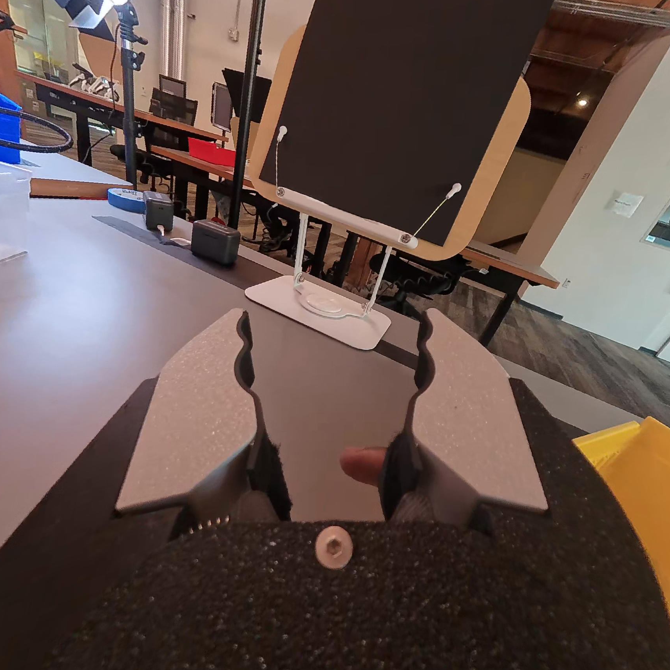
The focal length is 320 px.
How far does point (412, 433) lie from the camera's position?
0.245 feet

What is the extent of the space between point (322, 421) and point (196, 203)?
2558 millimetres

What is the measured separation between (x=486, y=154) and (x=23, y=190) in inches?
22.08

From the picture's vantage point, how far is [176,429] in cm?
7.5

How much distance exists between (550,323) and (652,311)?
3.767ft

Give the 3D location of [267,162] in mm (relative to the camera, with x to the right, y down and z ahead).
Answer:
(-100, -253, 460)

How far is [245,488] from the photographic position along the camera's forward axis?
0.238 ft

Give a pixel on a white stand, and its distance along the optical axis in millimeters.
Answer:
[318,311], 508 millimeters

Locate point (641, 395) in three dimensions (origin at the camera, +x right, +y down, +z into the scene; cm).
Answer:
(253.6, 50.4, 258.3)

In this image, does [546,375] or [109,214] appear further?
[546,375]

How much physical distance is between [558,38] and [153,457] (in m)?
6.675

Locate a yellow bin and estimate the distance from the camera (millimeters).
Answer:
(647, 495), 280 millimeters

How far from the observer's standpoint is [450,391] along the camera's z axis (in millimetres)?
85

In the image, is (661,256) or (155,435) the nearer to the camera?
(155,435)

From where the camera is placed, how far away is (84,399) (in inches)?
10.07

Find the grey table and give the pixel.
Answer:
(66, 319)

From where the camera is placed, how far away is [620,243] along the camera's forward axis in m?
3.595

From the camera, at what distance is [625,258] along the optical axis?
3621mm

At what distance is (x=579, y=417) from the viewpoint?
0.468 metres

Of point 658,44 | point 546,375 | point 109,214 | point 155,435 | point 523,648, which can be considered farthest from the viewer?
point 658,44
